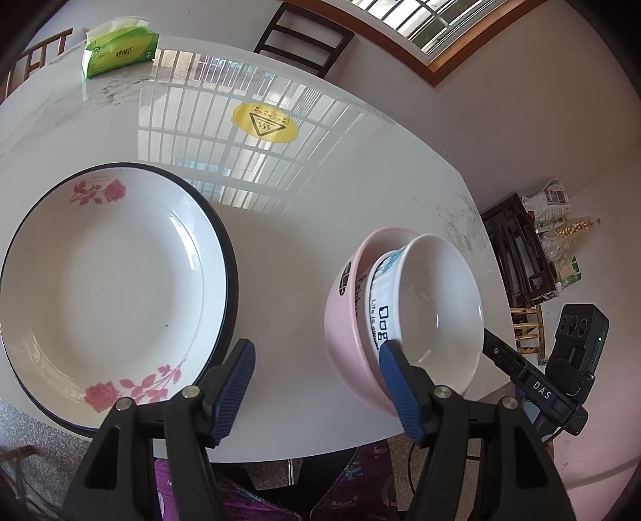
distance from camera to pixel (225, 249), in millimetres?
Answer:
roughly 151mm
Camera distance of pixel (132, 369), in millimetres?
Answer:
roughly 114mm
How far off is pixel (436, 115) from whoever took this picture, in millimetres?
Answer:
roughly 1045mm
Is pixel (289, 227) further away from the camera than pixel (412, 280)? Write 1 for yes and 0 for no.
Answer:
1
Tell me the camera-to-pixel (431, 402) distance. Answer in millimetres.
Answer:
roughly 69mm
